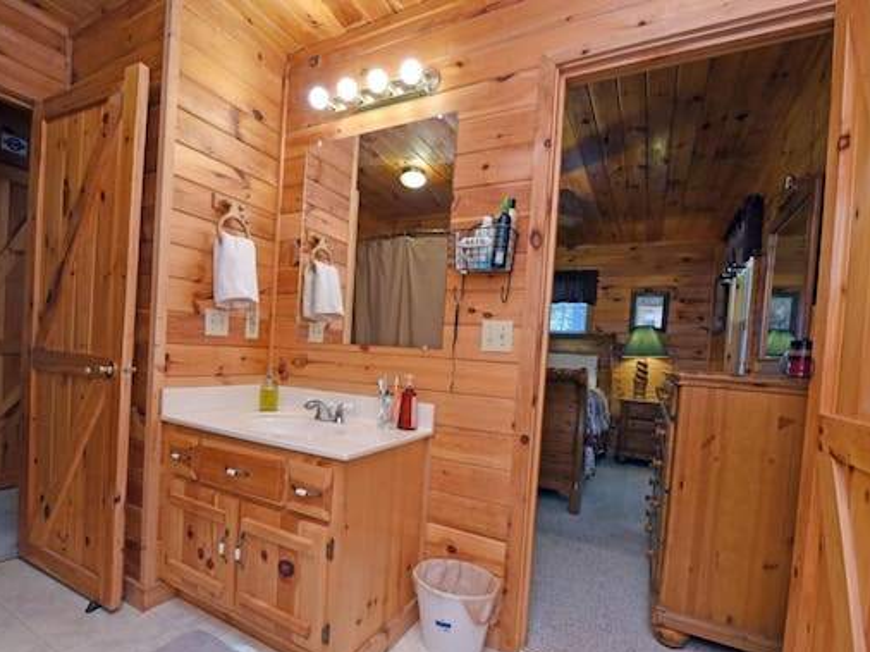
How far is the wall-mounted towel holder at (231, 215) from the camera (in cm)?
194.8
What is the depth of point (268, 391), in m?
2.090
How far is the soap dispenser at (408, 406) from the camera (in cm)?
173.7
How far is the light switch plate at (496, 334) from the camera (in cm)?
166.4
